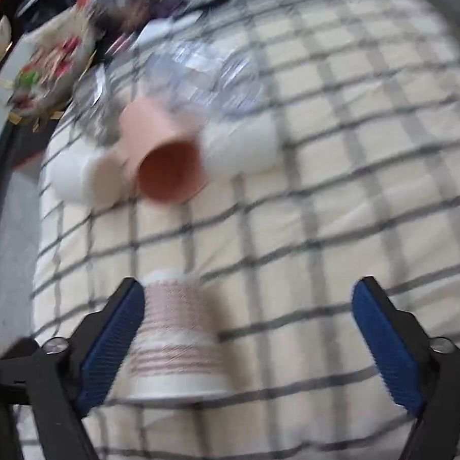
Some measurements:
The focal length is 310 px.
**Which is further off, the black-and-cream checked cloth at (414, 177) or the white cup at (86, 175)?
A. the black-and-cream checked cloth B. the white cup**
B

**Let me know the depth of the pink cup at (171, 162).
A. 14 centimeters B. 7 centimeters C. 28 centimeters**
C

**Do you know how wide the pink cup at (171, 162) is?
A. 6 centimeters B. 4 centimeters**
A

